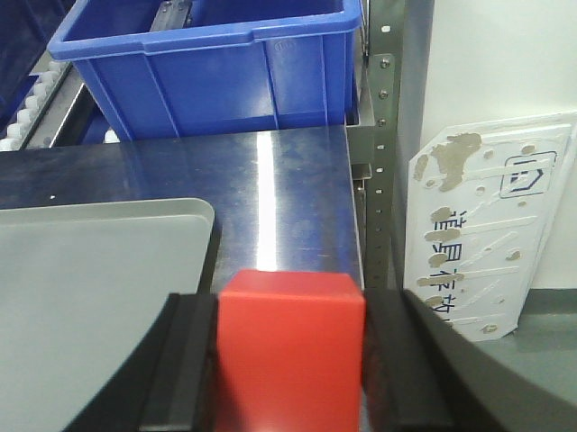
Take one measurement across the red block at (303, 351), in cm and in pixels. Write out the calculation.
True size ≈ 3.2 cm
Opposite edges: (217, 350), (360, 352)
Apparent size = √((360 − 217)² + (352 − 350)²) = 143 px
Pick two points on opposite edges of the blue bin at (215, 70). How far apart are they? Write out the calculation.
True size ≈ 31.3 cm
Opposite edges: (78, 70), (352, 70)
Apparent size = 352 − 78 = 274 px
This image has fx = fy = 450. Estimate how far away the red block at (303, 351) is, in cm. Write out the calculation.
Depth = focal length × true size ÷ apparent size = 450 × 3.2 ÷ 143 = 10.1 cm
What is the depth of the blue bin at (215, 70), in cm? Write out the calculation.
Depth = focal length × true size ÷ apparent size = 450 × 31.3 ÷ 274 = 51.4 cm
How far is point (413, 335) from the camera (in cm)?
9.7
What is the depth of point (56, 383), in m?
0.345
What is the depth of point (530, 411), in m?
0.065
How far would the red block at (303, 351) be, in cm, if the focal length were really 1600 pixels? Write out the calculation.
Depth = focal length × true size ÷ apparent size = 1600 × 3.2 ÷ 143 = 35.8 cm
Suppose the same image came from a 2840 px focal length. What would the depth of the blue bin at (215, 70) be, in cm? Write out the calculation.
Depth = focal length × true size ÷ apparent size = 2840 × 31.3 ÷ 274 = 324.4 cm
